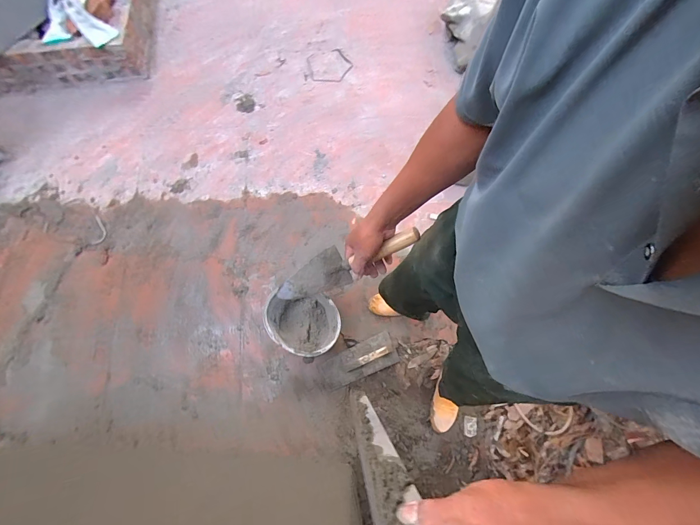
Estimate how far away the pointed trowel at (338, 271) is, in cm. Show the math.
Edge pixels: (276, 293), (420, 235)
True size ≈ 31.0 cm
Apparent size = √((420 − 276)² + (293 − 235)²) = 155 px
Focal length ≈ 330 px
Depth = focal length × true size / apparent size = 330 × 31.0 / 155 = 66.0 cm
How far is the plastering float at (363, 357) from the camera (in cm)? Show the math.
Edge pixels: (319, 379), (396, 345)
True size ≈ 31.6 cm
Apparent size = √((396 − 319)² + (379 − 345)²) = 84 px
Depth = focal length × true size / apparent size = 330 × 31.6 / 84 = 124.1 cm
